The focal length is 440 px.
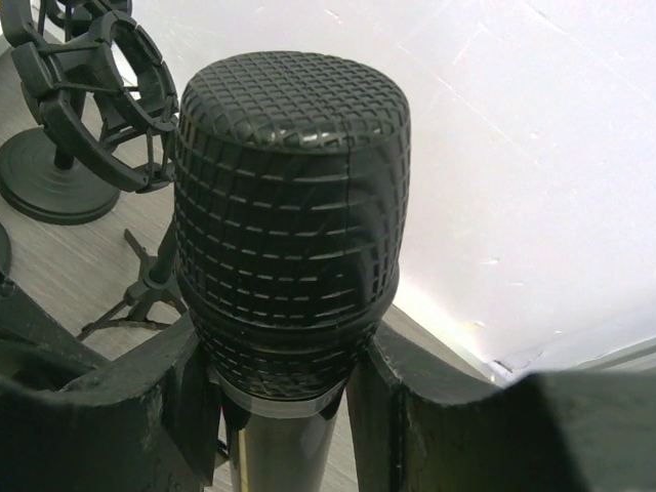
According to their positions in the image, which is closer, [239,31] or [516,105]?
[516,105]

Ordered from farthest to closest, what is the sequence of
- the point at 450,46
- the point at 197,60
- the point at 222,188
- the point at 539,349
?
the point at 539,349
the point at 197,60
the point at 450,46
the point at 222,188

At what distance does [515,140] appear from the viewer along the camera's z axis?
448 millimetres

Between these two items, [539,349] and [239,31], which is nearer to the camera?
[239,31]

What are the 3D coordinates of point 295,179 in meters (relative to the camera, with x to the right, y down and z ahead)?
(-0.005, -0.010, 0.070)

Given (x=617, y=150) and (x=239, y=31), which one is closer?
(x=617, y=150)

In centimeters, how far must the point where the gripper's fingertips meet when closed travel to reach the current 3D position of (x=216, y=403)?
4.0

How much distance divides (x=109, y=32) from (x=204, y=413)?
0.494 feet

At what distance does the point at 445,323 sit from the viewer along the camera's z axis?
2.012 ft

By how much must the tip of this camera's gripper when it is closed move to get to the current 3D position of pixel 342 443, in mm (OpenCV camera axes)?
(29, 174, 286)

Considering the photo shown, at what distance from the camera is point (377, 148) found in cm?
7.3

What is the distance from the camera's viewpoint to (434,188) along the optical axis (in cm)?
50.8

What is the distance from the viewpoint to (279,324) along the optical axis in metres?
0.085

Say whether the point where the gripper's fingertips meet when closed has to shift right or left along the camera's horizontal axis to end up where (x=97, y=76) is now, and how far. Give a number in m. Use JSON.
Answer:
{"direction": "left", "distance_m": 0.074}

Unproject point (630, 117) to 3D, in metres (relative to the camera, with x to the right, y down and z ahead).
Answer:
(0.261, -0.111, 0.403)

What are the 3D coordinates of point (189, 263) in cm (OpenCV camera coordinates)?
(-2.7, 0.4, 8.6)

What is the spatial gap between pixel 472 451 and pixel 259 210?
45mm

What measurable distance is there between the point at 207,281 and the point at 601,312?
562 millimetres

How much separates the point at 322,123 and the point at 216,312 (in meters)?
0.042

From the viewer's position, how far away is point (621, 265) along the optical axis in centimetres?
48.7

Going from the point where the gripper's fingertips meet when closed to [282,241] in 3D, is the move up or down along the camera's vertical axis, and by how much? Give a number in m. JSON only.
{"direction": "up", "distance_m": 0.021}

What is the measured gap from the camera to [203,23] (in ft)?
1.590

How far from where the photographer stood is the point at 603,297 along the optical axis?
0.517m

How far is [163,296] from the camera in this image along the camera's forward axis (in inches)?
12.90

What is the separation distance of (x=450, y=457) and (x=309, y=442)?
0.253 ft

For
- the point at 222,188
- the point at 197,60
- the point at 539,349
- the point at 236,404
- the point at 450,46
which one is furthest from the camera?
the point at 539,349

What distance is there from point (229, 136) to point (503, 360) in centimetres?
63.9
